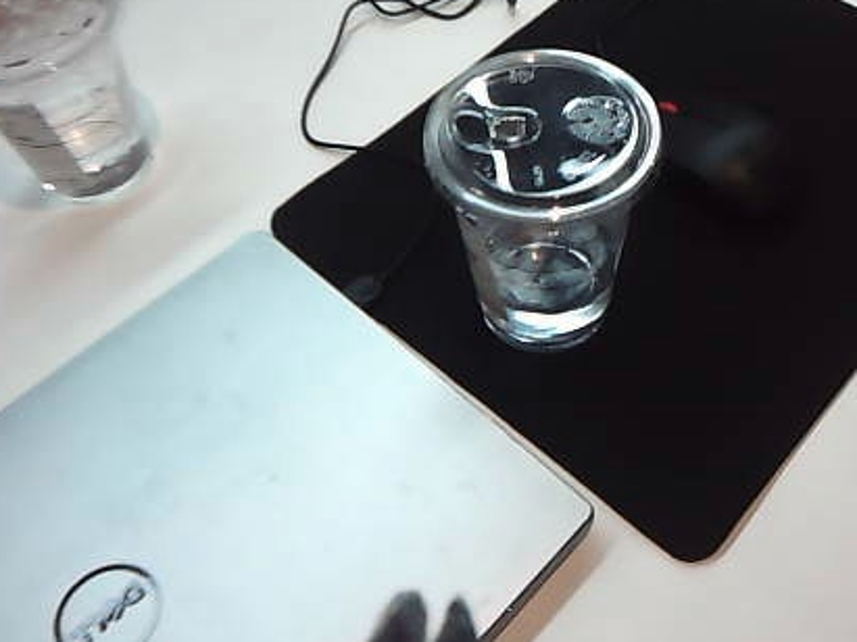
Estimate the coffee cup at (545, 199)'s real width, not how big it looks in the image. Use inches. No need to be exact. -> approx. 3 in
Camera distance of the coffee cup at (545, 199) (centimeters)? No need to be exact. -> approx. 36 cm
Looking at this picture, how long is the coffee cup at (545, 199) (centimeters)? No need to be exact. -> approx. 13 cm
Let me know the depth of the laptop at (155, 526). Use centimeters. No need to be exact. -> approx. 39 cm
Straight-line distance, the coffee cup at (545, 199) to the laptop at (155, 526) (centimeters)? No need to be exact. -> approx. 21 cm
